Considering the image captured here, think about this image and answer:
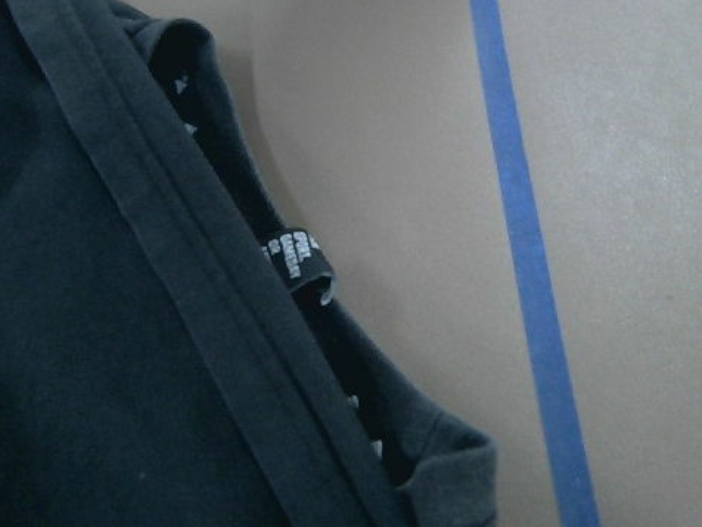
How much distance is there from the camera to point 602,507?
18.0 centimetres

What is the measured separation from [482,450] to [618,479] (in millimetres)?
42

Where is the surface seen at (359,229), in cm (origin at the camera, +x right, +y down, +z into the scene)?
(0.3, -1.1, 22.4)

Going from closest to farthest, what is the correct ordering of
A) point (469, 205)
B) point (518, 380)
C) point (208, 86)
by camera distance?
point (518, 380) < point (469, 205) < point (208, 86)

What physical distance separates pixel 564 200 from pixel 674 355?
5.6 cm

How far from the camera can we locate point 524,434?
0.626 feet

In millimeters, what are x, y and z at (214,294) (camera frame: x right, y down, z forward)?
(-39, 9, 197)

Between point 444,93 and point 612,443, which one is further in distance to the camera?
point 444,93

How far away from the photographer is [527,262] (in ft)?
0.68

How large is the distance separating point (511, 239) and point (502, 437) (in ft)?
0.20

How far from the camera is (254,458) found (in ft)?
0.60

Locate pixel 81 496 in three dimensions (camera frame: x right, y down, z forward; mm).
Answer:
(-73, 63, 191)

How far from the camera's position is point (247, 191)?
233 millimetres

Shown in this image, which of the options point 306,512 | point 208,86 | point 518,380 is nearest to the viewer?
point 306,512

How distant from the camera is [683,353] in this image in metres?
0.19

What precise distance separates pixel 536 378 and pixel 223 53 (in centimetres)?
16.8

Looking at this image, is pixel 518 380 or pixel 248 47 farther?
pixel 248 47

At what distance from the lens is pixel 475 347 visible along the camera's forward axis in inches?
7.96

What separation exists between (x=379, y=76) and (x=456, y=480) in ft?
0.47

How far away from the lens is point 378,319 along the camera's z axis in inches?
8.32

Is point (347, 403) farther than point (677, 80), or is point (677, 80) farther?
point (677, 80)

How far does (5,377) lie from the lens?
0.21m

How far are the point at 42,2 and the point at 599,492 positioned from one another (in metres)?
0.26
